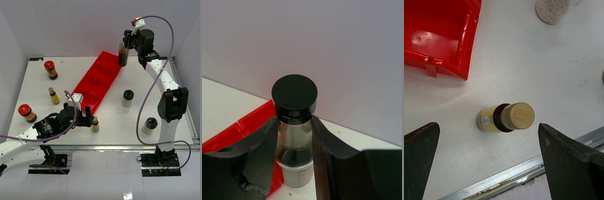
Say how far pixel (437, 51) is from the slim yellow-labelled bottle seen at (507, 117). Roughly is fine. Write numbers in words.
Eight inches.

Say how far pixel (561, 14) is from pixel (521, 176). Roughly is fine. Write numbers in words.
Thirteen inches.

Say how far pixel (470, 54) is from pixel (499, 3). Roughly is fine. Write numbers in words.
Six inches.

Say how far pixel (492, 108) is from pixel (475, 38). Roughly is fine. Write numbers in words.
Six inches.

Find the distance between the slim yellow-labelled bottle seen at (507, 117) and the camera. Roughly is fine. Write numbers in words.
Eight inches.

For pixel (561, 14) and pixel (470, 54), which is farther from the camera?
Pixel (561, 14).

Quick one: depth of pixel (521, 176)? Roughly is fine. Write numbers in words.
Thirteen inches.

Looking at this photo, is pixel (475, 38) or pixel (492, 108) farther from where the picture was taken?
Pixel (475, 38).

